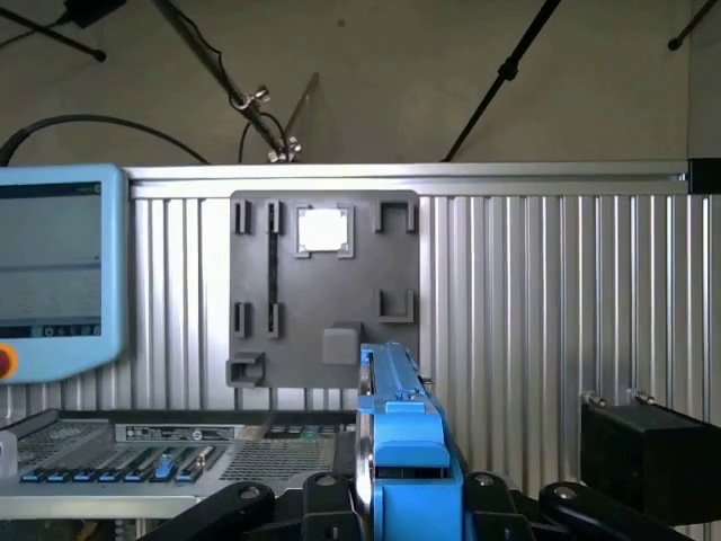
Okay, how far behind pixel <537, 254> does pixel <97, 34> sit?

Approx. 0.85 metres.

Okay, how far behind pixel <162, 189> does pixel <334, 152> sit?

Approx. 0.82 metres.

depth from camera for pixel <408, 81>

Approx. 1.31 metres.

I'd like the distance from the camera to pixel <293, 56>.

Approx. 1.32 metres.

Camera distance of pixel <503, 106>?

Approx. 1.31 metres.

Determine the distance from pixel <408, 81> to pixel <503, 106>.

Approx. 0.29 metres.

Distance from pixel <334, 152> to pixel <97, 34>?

Approx. 0.81 metres.

